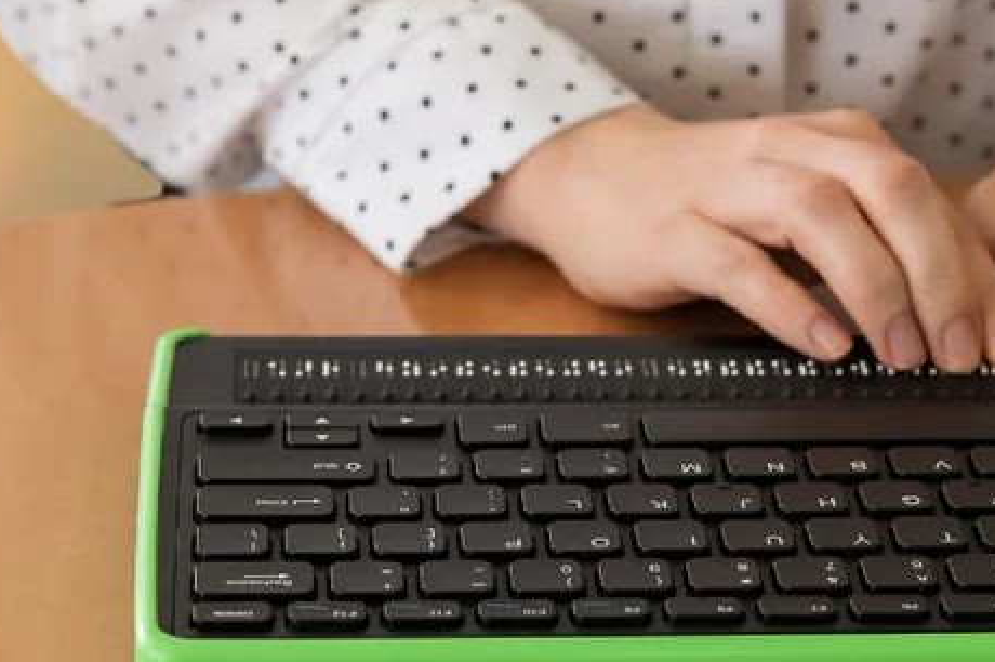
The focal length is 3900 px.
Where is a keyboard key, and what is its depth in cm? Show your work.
Location: (284, 468)
Opposite edges: (200, 468), (373, 470)
Size in the image = √((373 − 200)² + (470 − 468)²) = 173 px
True size ≈ 4.0 cm
Depth = focal length × true size ÷ size in the image = 3900 × 4.0 ÷ 173 = 90.2 cm
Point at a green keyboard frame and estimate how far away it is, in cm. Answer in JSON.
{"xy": [790, 660], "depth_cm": 85.6}
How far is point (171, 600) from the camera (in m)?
0.855
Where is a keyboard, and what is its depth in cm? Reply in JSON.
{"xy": [784, 539], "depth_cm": 89.0}
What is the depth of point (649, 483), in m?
0.910
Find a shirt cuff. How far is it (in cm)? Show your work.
Location: (433, 113)
Opposite edges: (301, 189), (567, 37)
Size in the image = √((567 − 301)² + (189 − 37)²) = 306 px
True size ≈ 9.0 cm
Depth = focal length × true size ÷ size in the image = 3900 × 9.0 ÷ 306 = 114.7 cm
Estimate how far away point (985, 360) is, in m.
1.015
